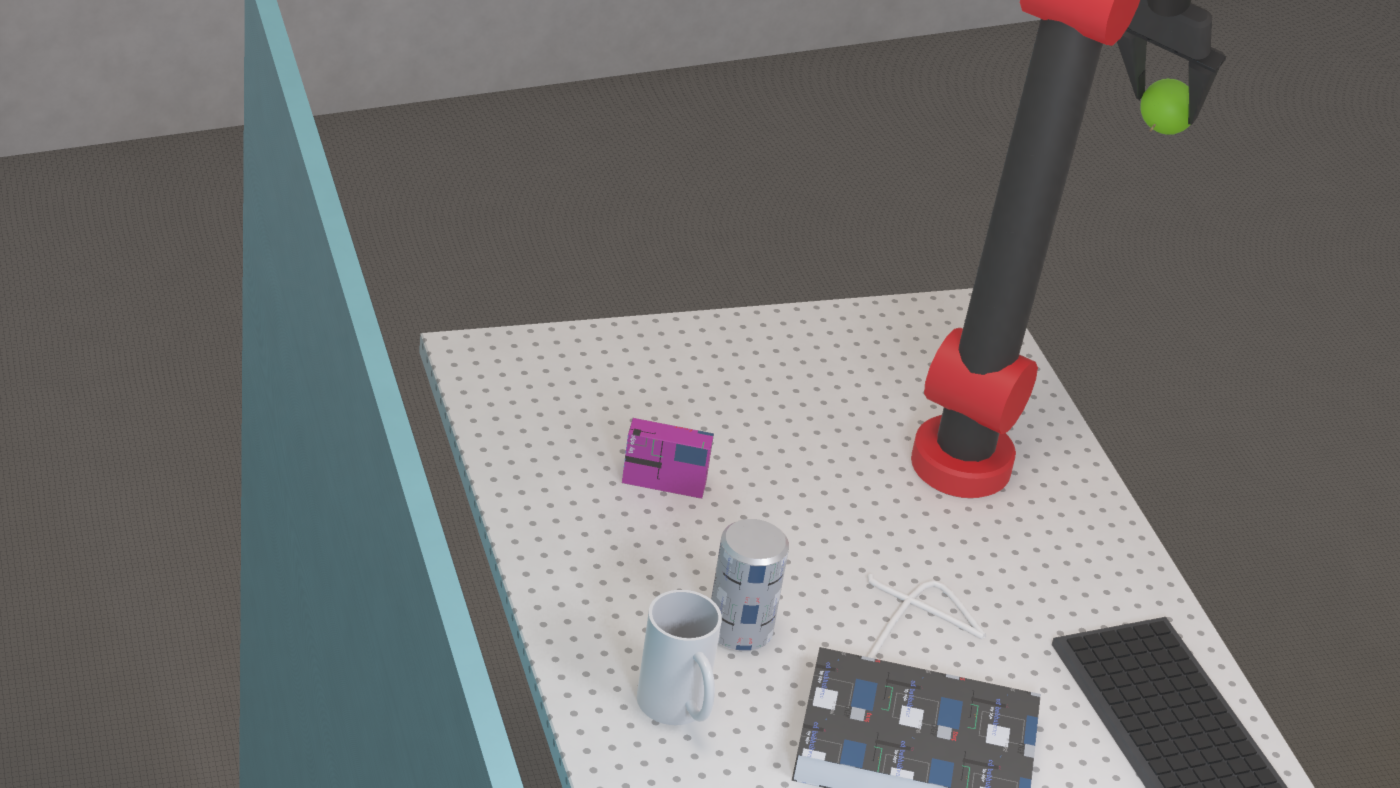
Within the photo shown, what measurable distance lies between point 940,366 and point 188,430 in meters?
1.78

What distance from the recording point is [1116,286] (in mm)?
4688

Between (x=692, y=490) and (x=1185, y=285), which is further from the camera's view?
(x=1185, y=285)

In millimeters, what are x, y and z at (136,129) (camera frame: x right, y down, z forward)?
(-1042, -489, 4677)

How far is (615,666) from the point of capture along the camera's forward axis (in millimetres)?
2442

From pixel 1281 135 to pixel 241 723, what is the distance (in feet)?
9.43

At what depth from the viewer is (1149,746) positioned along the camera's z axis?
241.7cm

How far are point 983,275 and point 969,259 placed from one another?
214.0 centimetres

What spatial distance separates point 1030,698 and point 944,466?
34.4cm

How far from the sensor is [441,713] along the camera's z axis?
1.83 metres

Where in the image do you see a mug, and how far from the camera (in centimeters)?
(679, 658), 233.5 centimeters

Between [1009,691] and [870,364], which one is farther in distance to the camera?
[870,364]

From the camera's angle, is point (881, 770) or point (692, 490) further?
point (692, 490)

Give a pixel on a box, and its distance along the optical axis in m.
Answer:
(667, 458), 2.626 m

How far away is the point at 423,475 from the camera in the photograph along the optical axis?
6.282 ft

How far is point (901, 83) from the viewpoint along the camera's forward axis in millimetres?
5173

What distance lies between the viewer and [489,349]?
9.218ft

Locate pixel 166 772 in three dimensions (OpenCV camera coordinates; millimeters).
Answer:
(-735, 522, 3486)

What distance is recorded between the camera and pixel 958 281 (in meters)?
4.64
